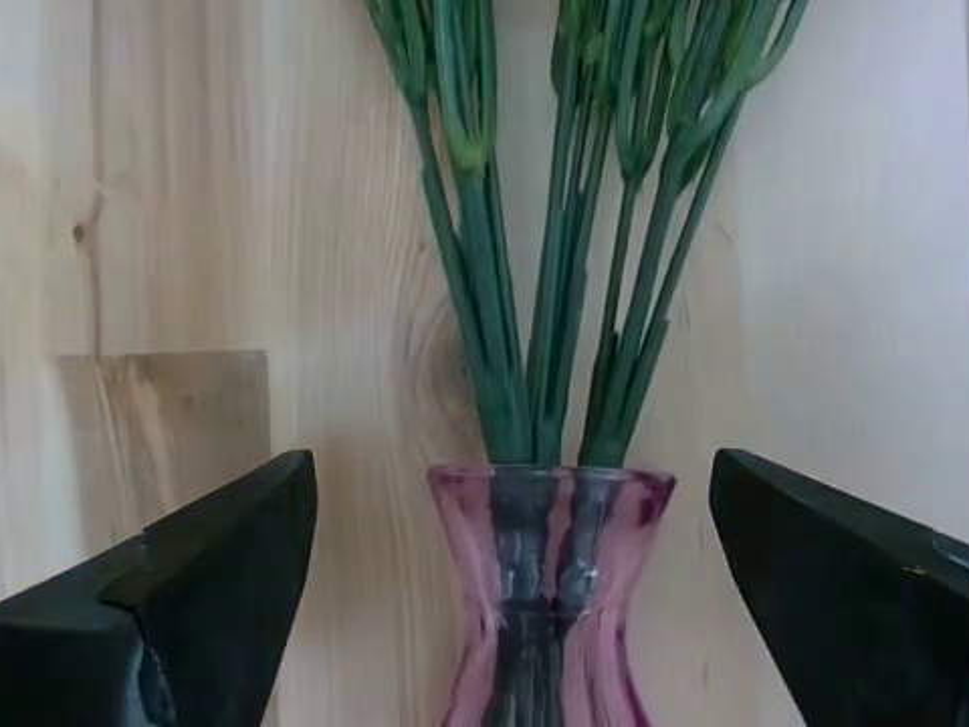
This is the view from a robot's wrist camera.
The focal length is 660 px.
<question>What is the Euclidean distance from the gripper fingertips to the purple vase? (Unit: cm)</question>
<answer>1.4 cm</answer>
